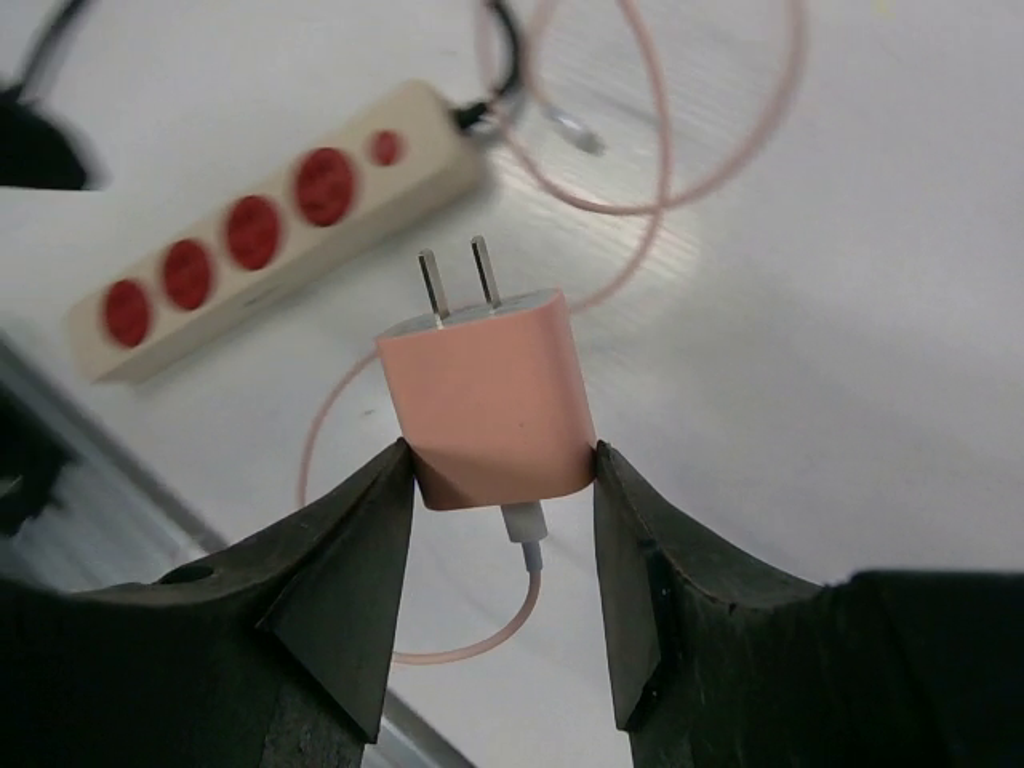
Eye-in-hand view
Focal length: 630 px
Prompt: Calling sorted(objects, key=lambda o: o.y) on pixel coordinates with y pointing down, which is first, the plug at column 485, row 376 or the power strip?
Response: the power strip

Prompt: Compared with the power strip, does the plug have more room between it and the photo's bottom edge?
Response: no

Prompt: If the camera's far clipping plane were pulled steadily inward, which of the plug or the power strip would get clipped first?
Response: the power strip

